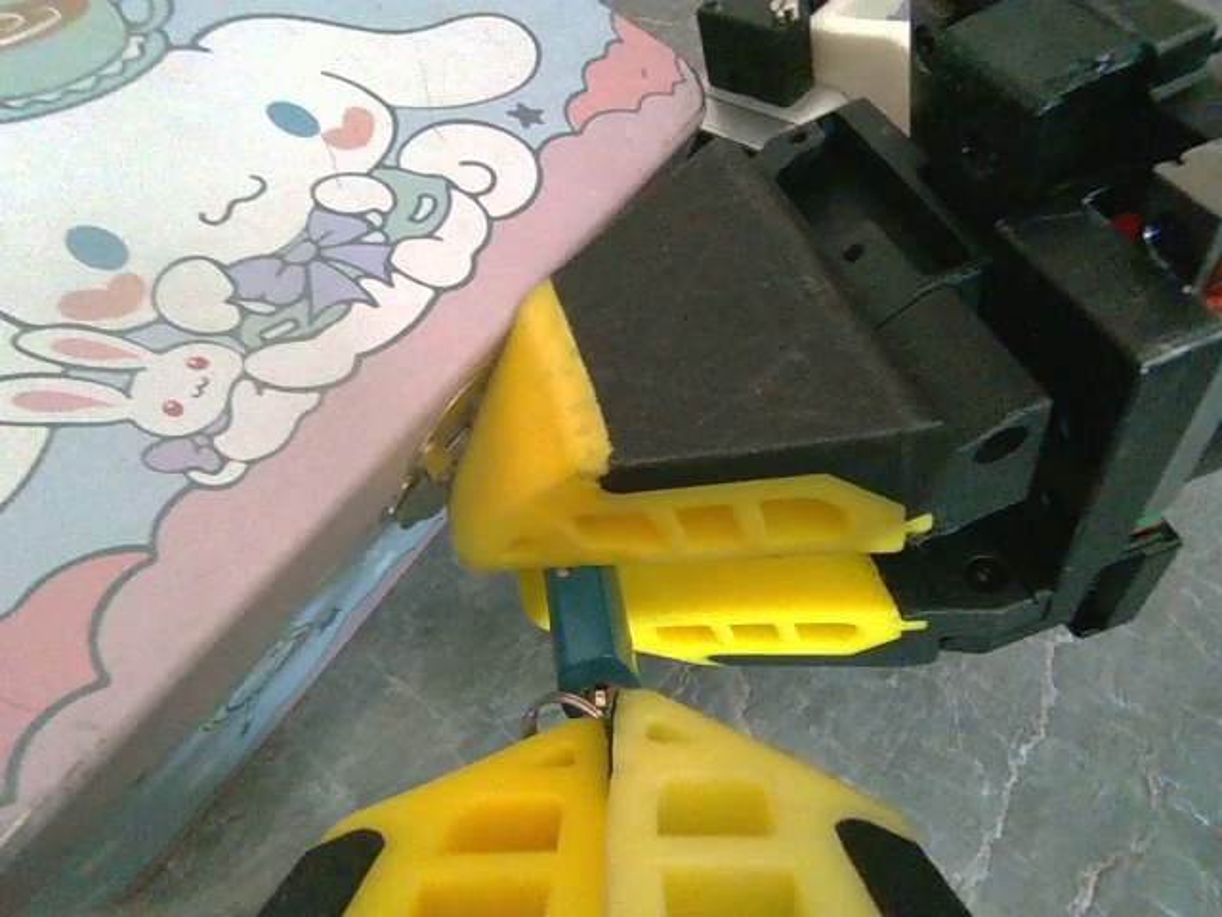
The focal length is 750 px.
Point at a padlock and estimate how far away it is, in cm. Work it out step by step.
Location: (592, 627)
Edges: (550, 634), (627, 623)
Size in pixels = √((627 - 550)² + (634 - 623)²) = 78 px
True size ≈ 1.1 cm
Depth = focal length · true size / size in pixels = 750 · 1.1 / 78 = 10.6 cm
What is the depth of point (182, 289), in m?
0.094
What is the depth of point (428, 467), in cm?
10.6
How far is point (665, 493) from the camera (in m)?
0.086
